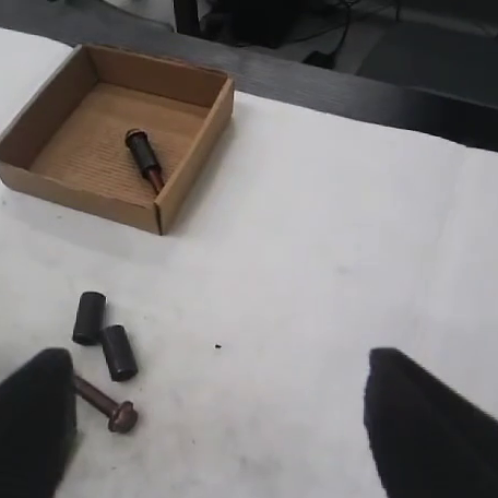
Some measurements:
How broad is the box located at (73,187)?
Just about 16.1 cm.
